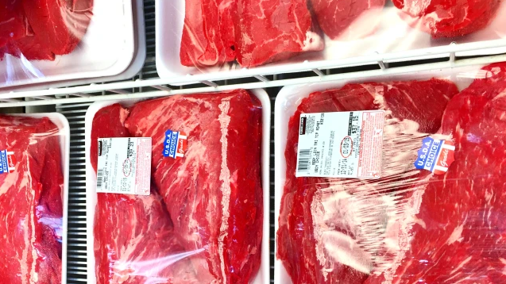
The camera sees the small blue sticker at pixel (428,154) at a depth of 27.5 inches.
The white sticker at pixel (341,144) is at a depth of 28.7 inches.
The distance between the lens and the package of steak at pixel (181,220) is 32.2 inches.
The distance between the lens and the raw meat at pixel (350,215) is 28.9 inches.
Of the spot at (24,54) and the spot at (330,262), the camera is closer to the spot at (330,262).
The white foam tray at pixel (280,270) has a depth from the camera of 31.1 inches.
